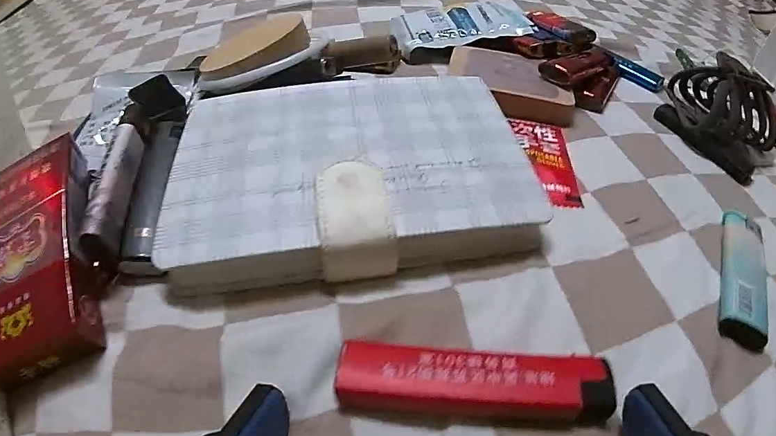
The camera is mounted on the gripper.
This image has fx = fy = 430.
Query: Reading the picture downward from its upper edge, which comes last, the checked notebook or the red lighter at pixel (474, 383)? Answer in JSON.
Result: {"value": "the red lighter"}
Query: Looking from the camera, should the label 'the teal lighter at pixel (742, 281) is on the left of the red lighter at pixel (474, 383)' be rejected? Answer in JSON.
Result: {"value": "yes"}
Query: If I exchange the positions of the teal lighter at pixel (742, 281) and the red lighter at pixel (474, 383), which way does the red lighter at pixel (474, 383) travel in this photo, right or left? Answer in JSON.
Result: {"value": "right"}
